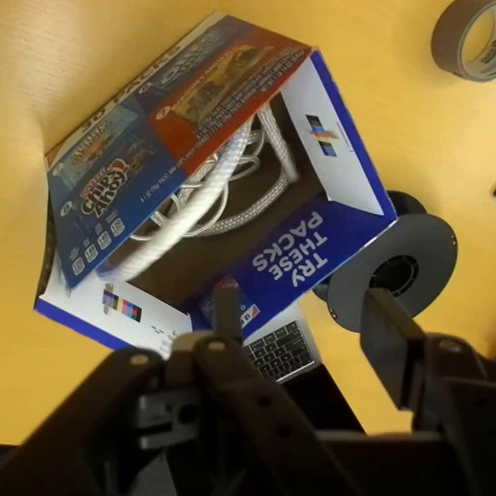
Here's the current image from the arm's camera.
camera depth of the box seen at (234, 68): 37.9 cm
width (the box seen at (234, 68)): 26.0 cm
